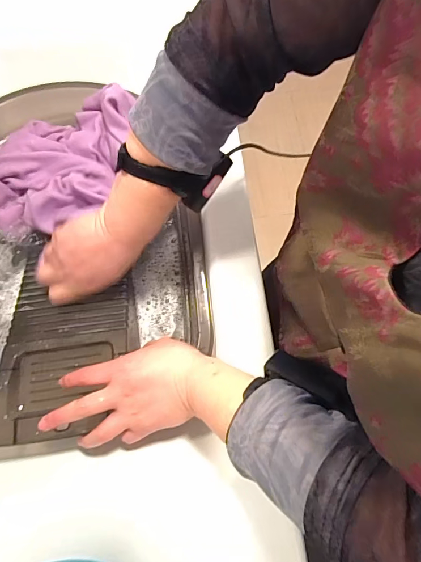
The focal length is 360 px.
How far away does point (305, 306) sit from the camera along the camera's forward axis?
1.111 feet

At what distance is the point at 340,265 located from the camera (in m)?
0.20

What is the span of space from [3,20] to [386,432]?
0.92 meters

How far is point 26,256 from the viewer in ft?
1.65

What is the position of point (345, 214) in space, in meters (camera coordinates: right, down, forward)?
(0.081, -0.040, 0.212)

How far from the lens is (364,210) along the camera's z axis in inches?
7.77

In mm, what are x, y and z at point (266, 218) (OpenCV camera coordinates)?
(223, -250, 1412)

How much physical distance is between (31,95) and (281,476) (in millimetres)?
563

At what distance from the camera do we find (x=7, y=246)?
0.51 meters

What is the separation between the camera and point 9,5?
0.67 m

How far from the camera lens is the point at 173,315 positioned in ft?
1.56

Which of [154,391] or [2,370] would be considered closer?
[154,391]

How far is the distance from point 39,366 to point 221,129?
0.32 m

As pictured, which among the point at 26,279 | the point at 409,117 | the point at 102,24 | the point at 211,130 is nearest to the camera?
the point at 409,117

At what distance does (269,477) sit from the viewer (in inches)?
10.40

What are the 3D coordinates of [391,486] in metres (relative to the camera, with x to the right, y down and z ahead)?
(0.105, 0.118, 0.213)

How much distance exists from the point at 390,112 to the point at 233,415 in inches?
9.43

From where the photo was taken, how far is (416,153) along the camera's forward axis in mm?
149

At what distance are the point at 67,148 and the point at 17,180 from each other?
3.18 inches

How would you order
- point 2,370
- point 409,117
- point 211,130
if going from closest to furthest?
point 409,117, point 211,130, point 2,370

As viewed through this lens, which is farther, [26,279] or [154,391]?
[26,279]

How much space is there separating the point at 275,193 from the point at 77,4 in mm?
901

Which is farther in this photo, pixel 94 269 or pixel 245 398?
pixel 94 269
